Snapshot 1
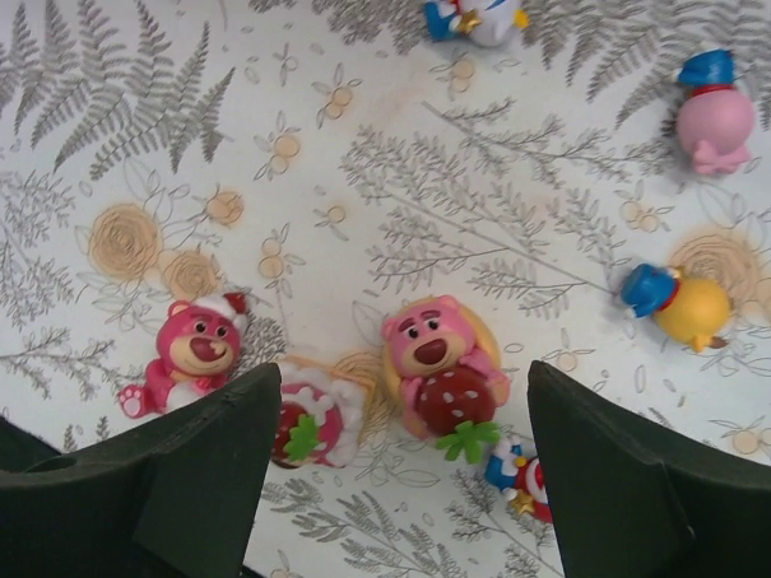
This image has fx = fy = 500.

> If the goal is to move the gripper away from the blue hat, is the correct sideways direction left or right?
left
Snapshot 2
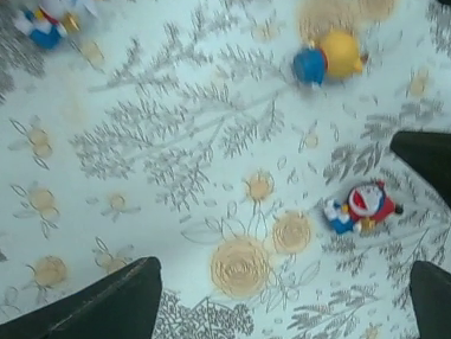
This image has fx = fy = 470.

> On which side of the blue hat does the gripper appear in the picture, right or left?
left
